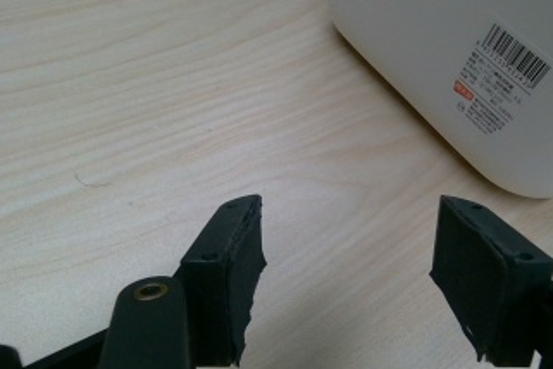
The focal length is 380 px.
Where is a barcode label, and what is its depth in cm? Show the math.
Pixel: (500, 42)
Endpoints: (489, 32), (540, 78)
Apparent size = sqrt((540 - 489)**2 + (78 - 32)**2) = 69 px
Real size ~ 2.3 cm
Depth = focal length * real size / apparent size = 380 * 2.3 / 69 = 12.7 cm
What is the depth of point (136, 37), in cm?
19.3
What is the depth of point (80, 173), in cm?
14.9
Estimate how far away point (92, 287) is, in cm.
12.7
